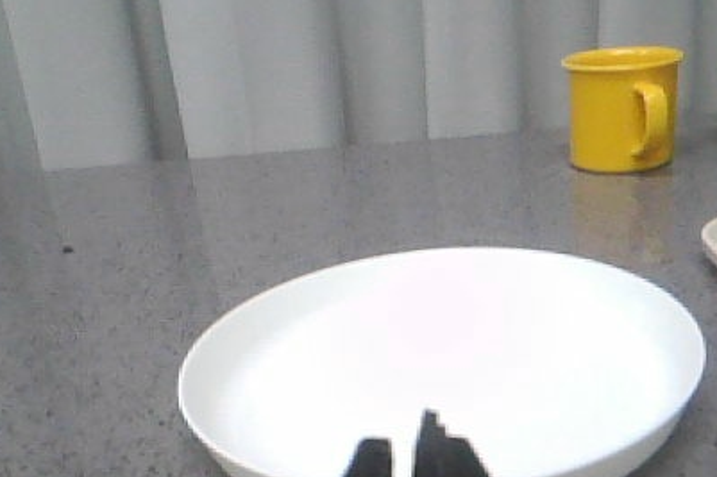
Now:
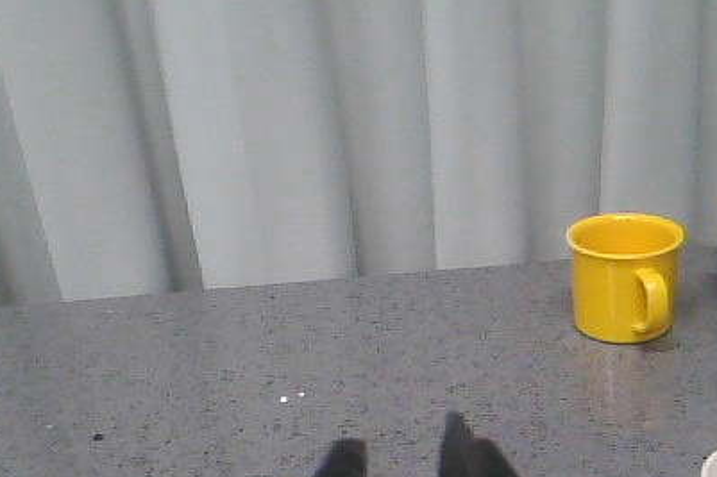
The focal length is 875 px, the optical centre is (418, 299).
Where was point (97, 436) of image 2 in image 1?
[69, 255]
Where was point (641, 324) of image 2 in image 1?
[639, 145]
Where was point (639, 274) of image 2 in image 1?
[637, 86]
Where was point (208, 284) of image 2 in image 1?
[193, 154]
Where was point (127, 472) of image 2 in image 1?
[99, 276]
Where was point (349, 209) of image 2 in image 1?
[338, 77]
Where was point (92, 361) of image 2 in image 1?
[69, 210]
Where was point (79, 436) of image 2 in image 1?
[51, 256]
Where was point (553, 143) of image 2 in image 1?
[548, 4]
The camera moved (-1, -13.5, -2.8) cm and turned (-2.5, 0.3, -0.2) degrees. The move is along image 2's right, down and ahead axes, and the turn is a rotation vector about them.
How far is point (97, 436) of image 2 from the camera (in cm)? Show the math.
Match in image 1: (69, 255)
Lens distortion: small
Without the rotation = (69, 255) rotated by (2.5, -0.3, 0.2) degrees = (63, 215)
Disparity in y = 215 - 436 = -221 px
Pixels from centre = 215 - 299 = -84 px
Depth = (focal length * move down - pixels from centre * move ahead) / disparity = (875 * (-13.5) - (-84) * (-2.8)) / (-221) = (-11812.5 - 235.2) / (-221) = -12047.7 / (-221) = 54.5 cm
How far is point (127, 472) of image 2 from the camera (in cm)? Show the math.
Match in image 1: (99, 276)
Lens distortion: small
Without the rotation = (99, 276) rotated by (2.5, -0.3, 0.2) degrees = (93, 237)
Disparity in y = 237 - 472 = -235 px
Pixels from centre = 237 - 299 = -62 px
Depth = (focal length * move down - pixels from centre * move ahead) / disparity = (875 * (-13.5) - (-62) * (-2.8)) / (-235) = (-11812.5 - 173.6) / (-235) = -11986.1 / (-235) = 51.0 cm
